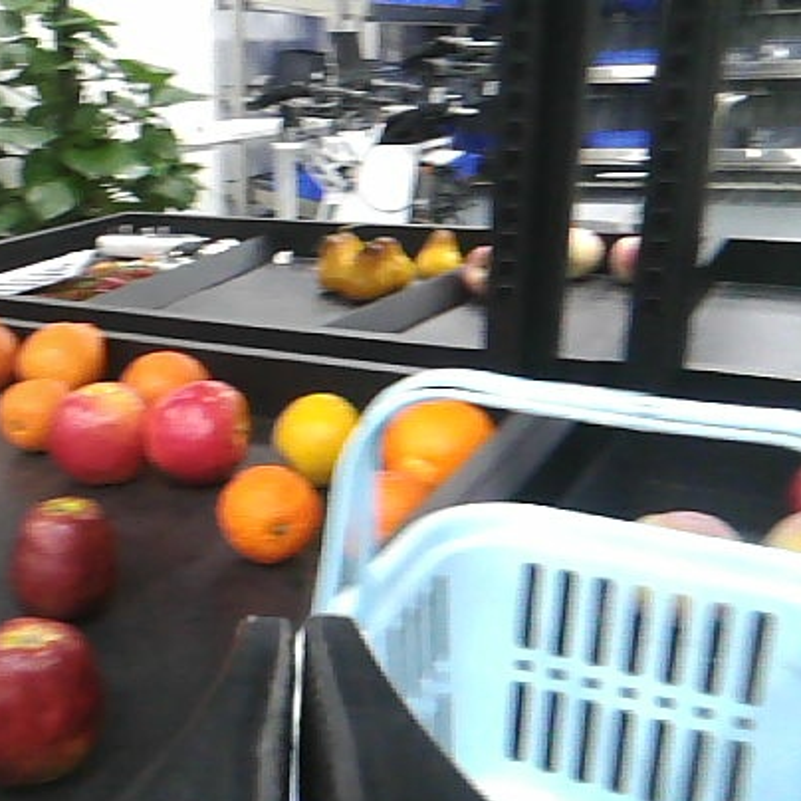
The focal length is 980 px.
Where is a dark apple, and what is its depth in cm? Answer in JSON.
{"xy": [32, 698], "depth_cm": 48.6}
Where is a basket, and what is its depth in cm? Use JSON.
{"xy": [681, 704], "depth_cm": 44.5}
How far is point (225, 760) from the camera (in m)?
0.084
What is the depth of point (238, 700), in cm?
9.4
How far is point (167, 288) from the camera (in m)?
1.576
